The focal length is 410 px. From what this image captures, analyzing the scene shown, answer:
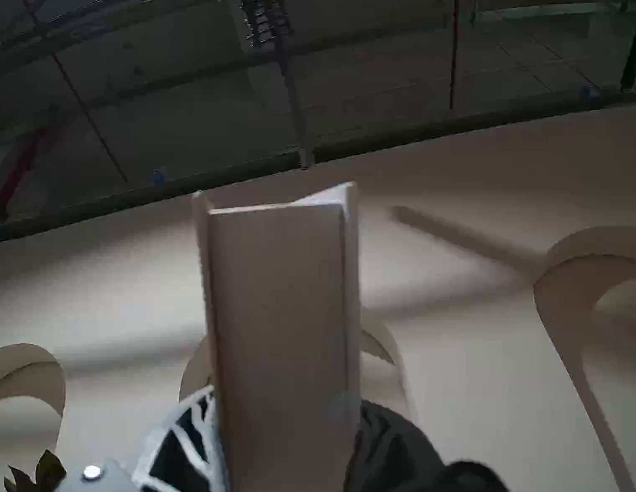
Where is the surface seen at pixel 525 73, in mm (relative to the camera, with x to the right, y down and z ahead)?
(2074, -1741, 4005)

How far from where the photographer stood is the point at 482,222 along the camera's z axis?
1715 millimetres

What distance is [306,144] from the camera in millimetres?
2126

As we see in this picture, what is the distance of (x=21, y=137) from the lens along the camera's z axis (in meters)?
3.591

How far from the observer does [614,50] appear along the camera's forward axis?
3965 millimetres

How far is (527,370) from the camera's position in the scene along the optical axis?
4.106 ft

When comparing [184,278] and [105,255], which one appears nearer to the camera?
[184,278]

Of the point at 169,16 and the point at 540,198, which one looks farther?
the point at 169,16

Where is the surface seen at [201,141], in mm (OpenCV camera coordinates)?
(-1143, -1050, 3996)

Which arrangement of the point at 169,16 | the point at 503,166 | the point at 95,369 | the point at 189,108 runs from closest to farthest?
the point at 95,369
the point at 503,166
the point at 169,16
the point at 189,108

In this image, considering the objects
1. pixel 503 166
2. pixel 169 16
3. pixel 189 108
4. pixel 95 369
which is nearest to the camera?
pixel 95 369

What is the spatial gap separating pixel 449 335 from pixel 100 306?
1.461 m

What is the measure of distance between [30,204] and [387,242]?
3477 mm

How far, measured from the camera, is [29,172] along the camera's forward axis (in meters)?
3.623

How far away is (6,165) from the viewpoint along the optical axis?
11.399ft

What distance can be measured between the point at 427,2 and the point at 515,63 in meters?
1.125

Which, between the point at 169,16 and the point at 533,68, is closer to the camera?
the point at 169,16

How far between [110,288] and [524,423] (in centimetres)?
172.7

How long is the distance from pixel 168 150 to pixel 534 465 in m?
3.936

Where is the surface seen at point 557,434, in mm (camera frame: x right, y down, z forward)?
(704, 541, 1101)

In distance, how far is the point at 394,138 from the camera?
86.04 inches

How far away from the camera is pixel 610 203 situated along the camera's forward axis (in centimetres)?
167.1

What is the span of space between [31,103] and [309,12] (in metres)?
2.691
